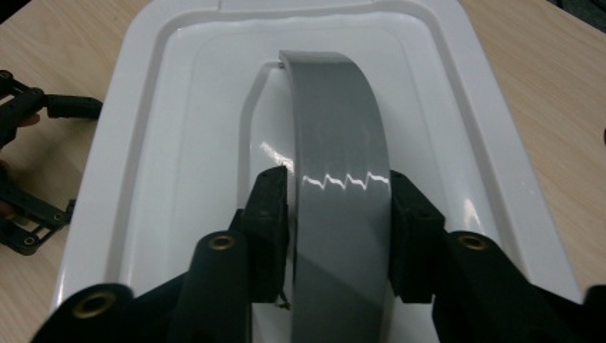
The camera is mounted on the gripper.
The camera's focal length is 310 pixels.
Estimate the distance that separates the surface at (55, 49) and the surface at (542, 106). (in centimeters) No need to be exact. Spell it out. forty-eight centimetres
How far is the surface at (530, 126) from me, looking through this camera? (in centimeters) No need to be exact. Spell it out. twenty-seven centimetres
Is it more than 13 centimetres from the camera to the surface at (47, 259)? yes
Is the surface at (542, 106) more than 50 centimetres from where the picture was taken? no
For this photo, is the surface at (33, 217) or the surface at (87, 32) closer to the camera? the surface at (33, 217)
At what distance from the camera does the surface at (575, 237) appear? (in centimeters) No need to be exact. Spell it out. twenty-five centimetres
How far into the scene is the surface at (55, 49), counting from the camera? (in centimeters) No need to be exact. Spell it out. thirty-two centimetres
